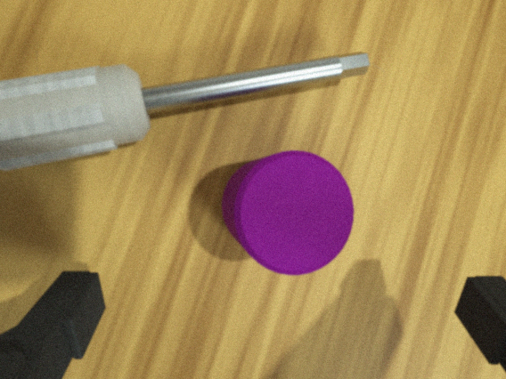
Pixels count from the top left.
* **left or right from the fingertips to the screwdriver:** left
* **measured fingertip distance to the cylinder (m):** 0.022
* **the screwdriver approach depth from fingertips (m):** 0.017
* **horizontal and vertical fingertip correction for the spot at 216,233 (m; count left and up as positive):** [0.019, 0.000]
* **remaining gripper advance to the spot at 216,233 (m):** 0.025
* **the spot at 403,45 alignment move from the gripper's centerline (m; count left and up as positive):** [-0.048, 0.054]
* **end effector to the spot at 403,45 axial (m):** 0.066
